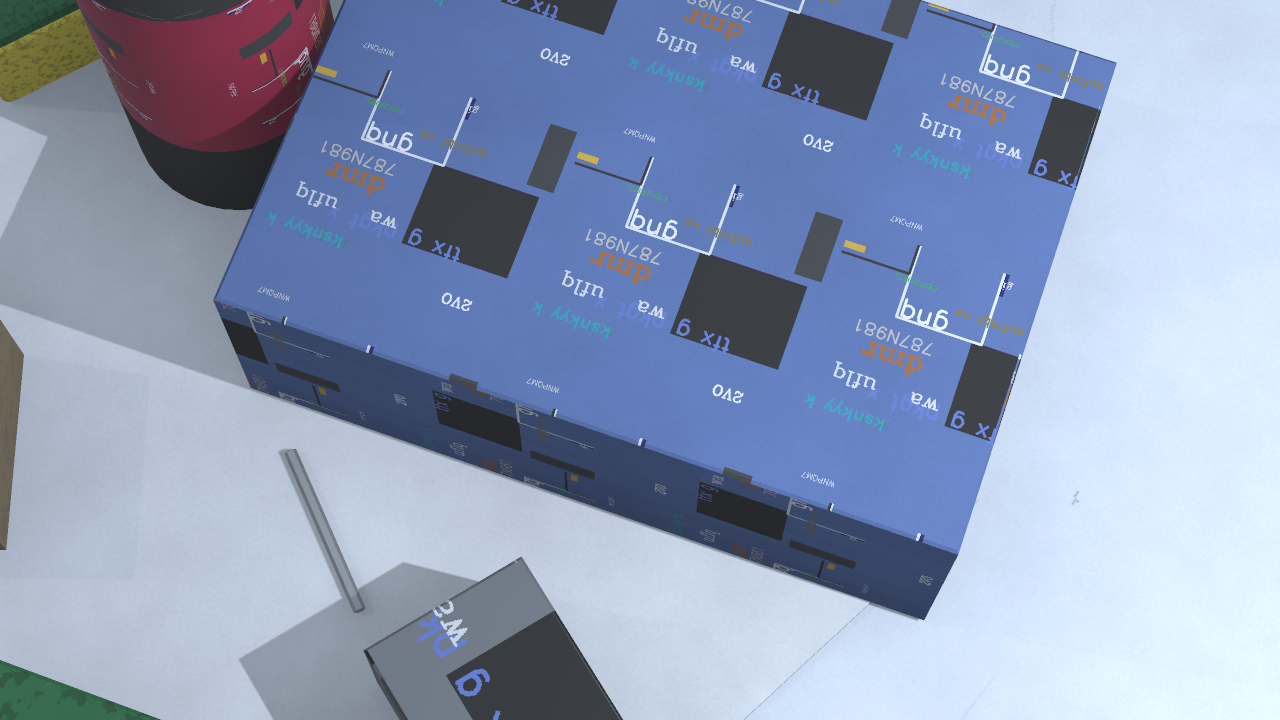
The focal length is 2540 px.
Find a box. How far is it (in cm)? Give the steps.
Pixel: (678, 258)
Edges: (299, 101), (1025, 343)
Apparent span = √((1025 - 299)² + (343 - 101)²) = 765 px
Real span ≈ 18.8 cm
Distance = focal length × real span / apparent span = 2540 × 18.8 / 765 = 62.4 cm
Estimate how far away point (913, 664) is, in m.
0.659
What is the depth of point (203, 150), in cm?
65.8
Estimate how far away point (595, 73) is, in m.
0.634
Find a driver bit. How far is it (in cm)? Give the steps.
Pixel: (325, 531)
Edges: (289, 450), (360, 611)
Apparent span = √((360 - 289)² + (611 - 450)²) = 176 px
Real span ≈ 4.7 cm
Distance = focal length × real span / apparent span = 2540 × 4.7 / 176 = 67.8 cm
